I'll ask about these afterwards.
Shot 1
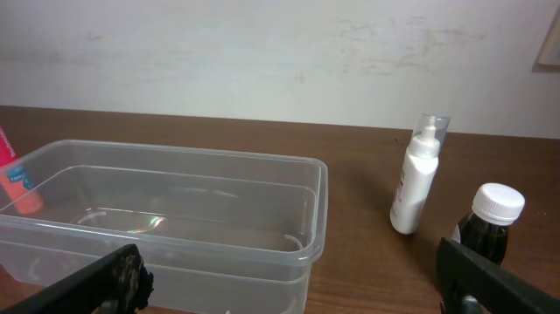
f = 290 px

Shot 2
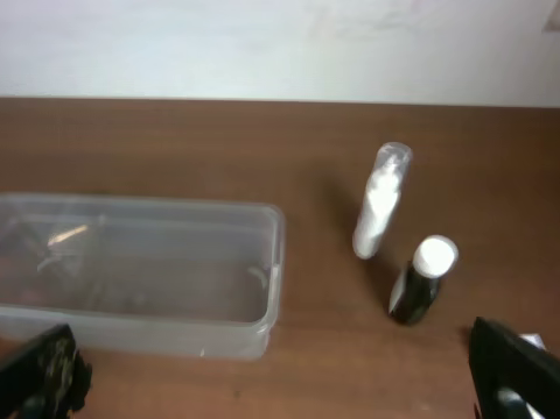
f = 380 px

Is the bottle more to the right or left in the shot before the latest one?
right
